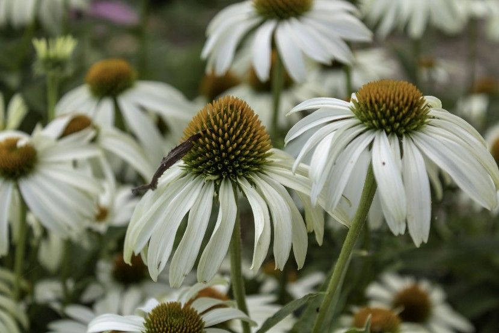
Does the cone disc floret at (226, 141) measure less than 3 inches from side to side? Answer in JSON. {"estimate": true}
Distance of the drooping white petal at (416, 192) from the lens (inches)? Answer in JSON. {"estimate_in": 13.2}
How broad is the echinacea flower at (222, 177) (inches)? Answer in JSON. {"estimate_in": 2.9}
how wide would u say the drooping white petal at (416, 192) is
Give it in inches. Answer in JSON. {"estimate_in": 0.3}
Any idea how far the green stem at (20, 251) is from the drooping white petal at (416, 192) (inches)? Answer in JSON. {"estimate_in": 8.3}
How long is the drooping white petal at (416, 192) please (inches)? Answer in JSON. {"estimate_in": 1.5}
Need depth of the cone disc floret at (226, 141) from the camera. Give it in inches. Answer in JSON. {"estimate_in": 14.8}
